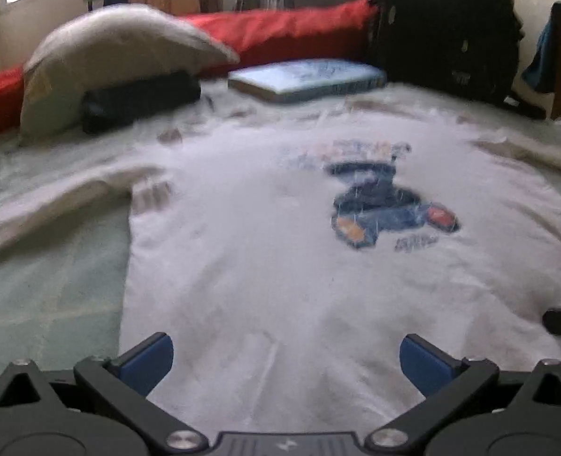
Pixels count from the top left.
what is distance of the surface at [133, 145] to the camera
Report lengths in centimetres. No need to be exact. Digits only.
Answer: 41
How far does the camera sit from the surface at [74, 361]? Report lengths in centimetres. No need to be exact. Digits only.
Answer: 16
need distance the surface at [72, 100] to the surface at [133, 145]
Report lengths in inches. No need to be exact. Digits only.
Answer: 10
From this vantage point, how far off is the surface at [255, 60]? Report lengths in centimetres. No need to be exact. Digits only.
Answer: 75
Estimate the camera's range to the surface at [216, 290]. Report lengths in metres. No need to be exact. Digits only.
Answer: 0.20
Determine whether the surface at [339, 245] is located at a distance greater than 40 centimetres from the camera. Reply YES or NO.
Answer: NO
